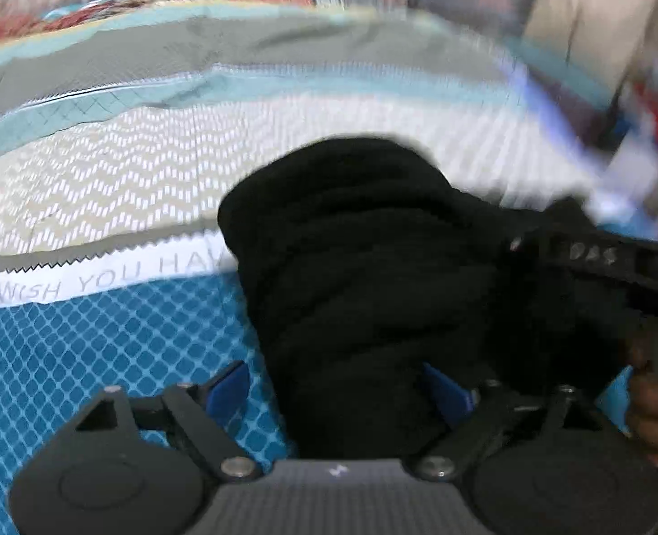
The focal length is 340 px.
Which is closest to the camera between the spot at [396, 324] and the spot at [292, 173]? the spot at [396, 324]
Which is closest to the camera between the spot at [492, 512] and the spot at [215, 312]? the spot at [492, 512]
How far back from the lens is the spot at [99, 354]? about 15.4 centimetres
